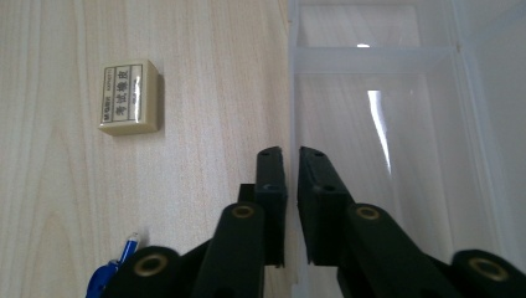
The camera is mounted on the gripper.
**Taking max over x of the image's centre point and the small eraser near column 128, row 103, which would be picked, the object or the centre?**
the centre

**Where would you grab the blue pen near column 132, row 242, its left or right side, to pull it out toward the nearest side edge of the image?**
left

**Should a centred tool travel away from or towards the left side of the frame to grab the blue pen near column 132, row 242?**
towards

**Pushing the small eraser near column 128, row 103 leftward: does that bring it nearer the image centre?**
no

